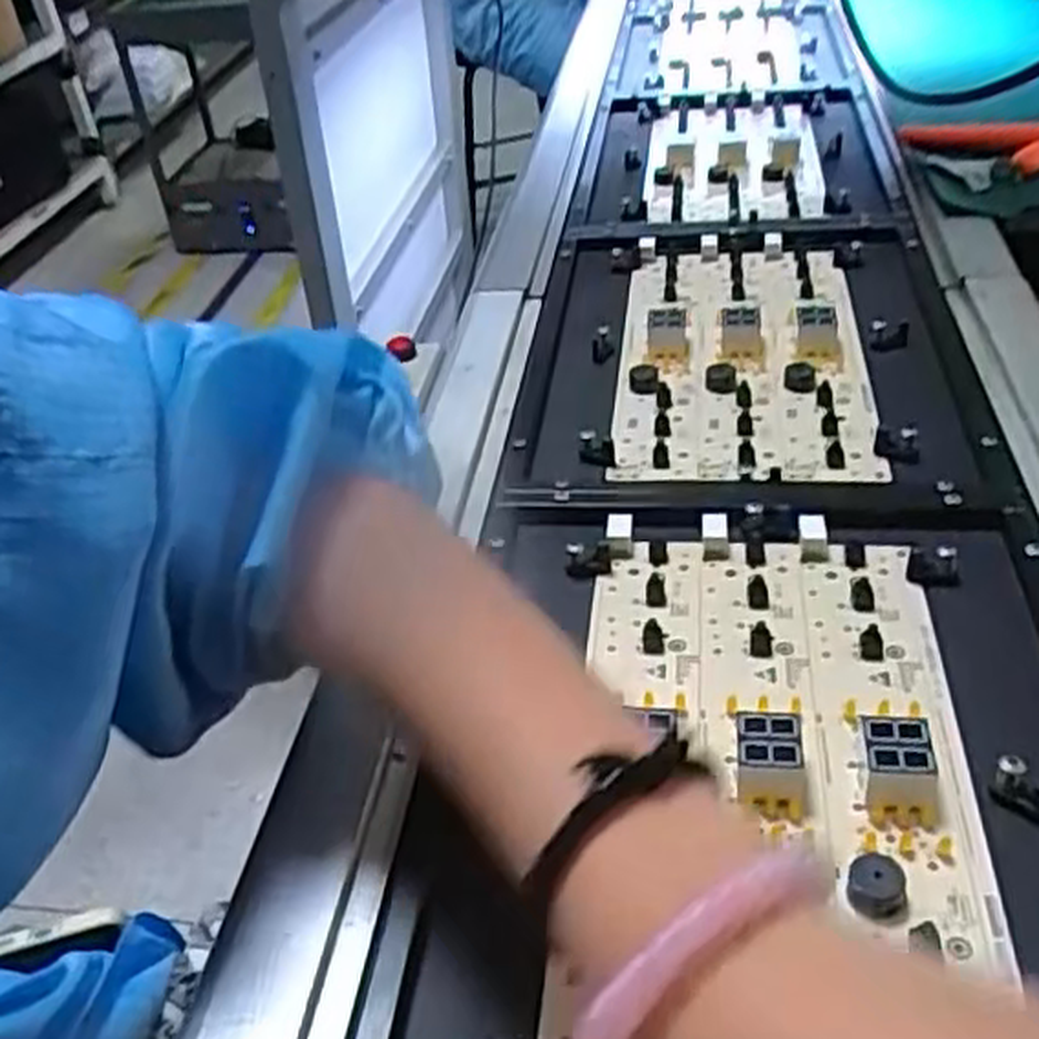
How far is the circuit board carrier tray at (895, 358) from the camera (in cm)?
60.2
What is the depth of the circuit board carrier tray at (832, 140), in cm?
85.9
